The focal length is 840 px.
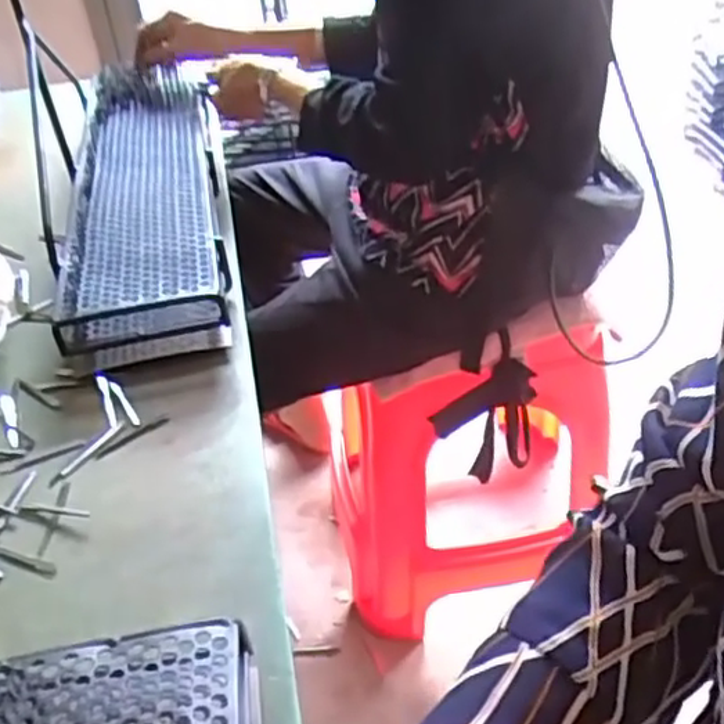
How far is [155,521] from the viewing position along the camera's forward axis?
0.617 m

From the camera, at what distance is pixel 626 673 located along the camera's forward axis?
0.337 metres

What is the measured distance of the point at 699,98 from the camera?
92.32 inches

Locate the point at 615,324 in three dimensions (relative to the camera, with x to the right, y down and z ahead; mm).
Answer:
(310, -45, 1031)

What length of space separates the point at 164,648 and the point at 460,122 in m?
0.605

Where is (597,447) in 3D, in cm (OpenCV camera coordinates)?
(30.9, 11.3, 110.1)

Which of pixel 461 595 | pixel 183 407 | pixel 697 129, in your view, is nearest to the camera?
pixel 183 407

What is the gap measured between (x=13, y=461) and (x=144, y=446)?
0.359ft

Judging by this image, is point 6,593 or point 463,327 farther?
point 463,327

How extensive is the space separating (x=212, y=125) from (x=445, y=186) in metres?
0.476

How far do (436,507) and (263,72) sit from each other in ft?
2.537

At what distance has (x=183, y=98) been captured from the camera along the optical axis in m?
1.257

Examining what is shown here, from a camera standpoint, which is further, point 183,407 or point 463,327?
point 463,327

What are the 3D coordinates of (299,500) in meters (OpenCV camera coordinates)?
(-0.108, 0.241, 1.454)

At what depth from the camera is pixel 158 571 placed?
0.580m

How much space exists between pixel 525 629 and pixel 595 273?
697mm

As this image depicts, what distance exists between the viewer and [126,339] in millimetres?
754

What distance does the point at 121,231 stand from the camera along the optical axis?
84.9 centimetres

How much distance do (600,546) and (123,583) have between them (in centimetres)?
35.4

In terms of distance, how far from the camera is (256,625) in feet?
1.742

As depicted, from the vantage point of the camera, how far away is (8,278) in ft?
2.806

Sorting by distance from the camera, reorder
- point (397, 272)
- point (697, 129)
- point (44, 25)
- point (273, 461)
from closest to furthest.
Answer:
point (397, 272), point (273, 461), point (44, 25), point (697, 129)

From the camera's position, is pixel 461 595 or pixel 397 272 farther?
pixel 461 595
